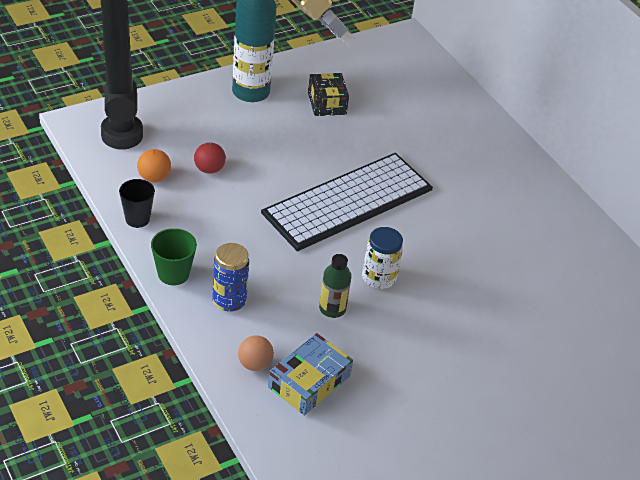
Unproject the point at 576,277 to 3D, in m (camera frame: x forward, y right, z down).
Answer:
(2.442, 0.522, 0.076)

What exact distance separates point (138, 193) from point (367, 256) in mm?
488

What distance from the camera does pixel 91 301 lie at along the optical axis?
3507 millimetres

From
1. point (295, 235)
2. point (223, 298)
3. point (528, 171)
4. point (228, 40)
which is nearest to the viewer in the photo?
point (223, 298)

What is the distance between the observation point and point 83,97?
415.8cm

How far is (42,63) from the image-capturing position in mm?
4270

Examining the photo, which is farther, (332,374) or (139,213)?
(139,213)

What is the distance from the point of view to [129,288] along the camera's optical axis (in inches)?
140.02

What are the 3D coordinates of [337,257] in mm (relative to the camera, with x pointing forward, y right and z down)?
(2231, 33, 33)

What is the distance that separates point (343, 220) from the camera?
2.47 metres

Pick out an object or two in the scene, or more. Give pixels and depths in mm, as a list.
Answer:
- jar [230,277]: 2216 mm
- keyboard [345,201]: 2513 mm

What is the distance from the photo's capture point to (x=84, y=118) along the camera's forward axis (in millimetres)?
2649

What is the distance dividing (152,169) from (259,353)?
0.54 metres

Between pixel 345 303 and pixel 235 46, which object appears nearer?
pixel 345 303

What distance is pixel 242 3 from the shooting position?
2584mm

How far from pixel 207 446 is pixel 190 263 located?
1.02 m

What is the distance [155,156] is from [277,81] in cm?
44.7

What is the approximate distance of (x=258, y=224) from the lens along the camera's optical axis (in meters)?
2.46
